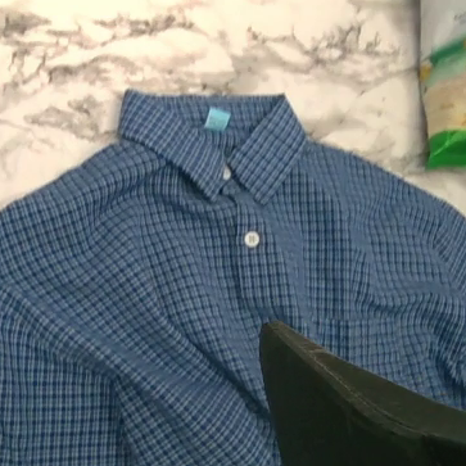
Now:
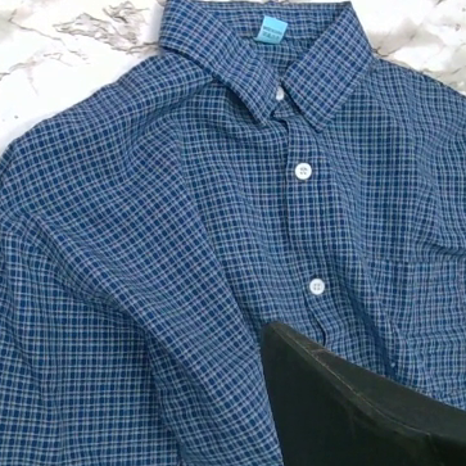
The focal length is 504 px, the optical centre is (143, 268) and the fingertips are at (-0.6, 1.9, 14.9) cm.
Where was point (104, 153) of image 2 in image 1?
[69, 229]
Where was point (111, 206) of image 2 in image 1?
[74, 276]
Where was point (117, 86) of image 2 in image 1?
[81, 170]
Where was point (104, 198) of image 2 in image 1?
[68, 269]
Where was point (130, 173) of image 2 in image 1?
[92, 247]
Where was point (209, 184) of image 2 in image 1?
[171, 252]
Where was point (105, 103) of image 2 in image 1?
[70, 185]
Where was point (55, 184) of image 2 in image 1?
[24, 256]
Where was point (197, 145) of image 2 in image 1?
[156, 219]
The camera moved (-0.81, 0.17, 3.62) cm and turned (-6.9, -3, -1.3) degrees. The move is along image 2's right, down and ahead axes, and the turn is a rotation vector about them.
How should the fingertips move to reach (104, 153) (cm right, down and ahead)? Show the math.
Match in image 1: (69, 229)
Lens distortion: small
With the camera's turn undone = (69, 229) rotated by (6.9, 3, 1.3) degrees = (96, 166)
Parallax in y = 166 - 153 = 13 px
Pixels from centre = 166 - 268 = -102 px
Depth = (focal length * move down - pixels from centre * move ahead) / parallax = (504 * 0.17 - (-102) * 3.62) / 13 = (85.68 - (-369.24)) / 13 = 454.92 / 13 = 35.0 cm
Right of the camera = (x - centre x) * depth / focal length = (104 - 143) * 35.0 / 504 = -2.7 cm
Down from the camera = (y - centre y) * depth / focal length = (153 - 268) * 35.0 / 504 = -8.0 cm
Offset = (right, down, depth) - fingertips = (-2.7, -8.0, 35.0) - (-0.6, 1.9, 14.9) = (-2.1, -9.9, 20.1) cm
If I closed now, would that point be between the fingertips? no
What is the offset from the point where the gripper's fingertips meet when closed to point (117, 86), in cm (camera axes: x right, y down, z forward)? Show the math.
Match in image 1: (81, 170)
Lens distortion: small
With the camera's turn undone = (81, 170) rotated by (6.9, 3, 1.3) degrees = (109, 105)
Parallax in y = 105 - 86 = 19 px
Pixels from centre = 105 - 268 = -163 px
Depth = (focal length * move down - pixels from centre * move ahead) / parallax = (504 * 0.17 - (-163) * 3.62) / 19 = (85.68 - (-590.06)) / 19 = 675.74 / 19 = 35.6 cm
Right of the camera = (x - centre x) * depth / focal length = (117 - 143) * 35.6 / 504 = -1.8 cm
Down from the camera = (y - centre y) * depth / focal length = (86 - 268) * 35.6 / 504 = -12.9 cm
Offset = (right, down, depth) - fingertips = (-1.8, -12.9, 35.6) - (-0.6, 1.9, 14.9) = (-1.2, -14.8, 20.7) cm
If I closed now, would that point be between the fingertips? no
